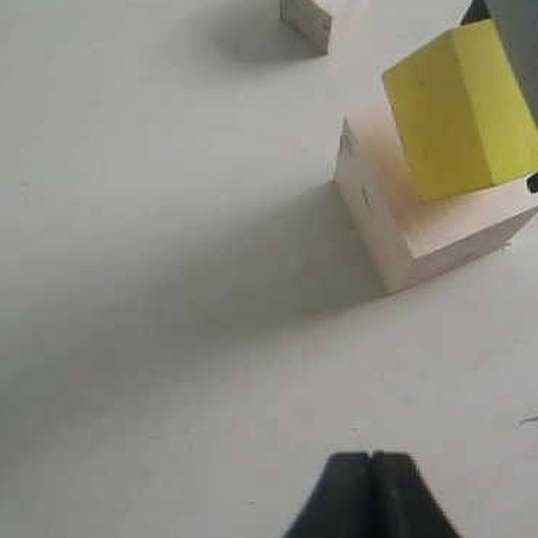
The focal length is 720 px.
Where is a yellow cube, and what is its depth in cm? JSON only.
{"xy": [468, 134], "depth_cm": 26.7}
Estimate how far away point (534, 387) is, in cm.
42.1
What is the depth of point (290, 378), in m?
0.405
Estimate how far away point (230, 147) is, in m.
0.431
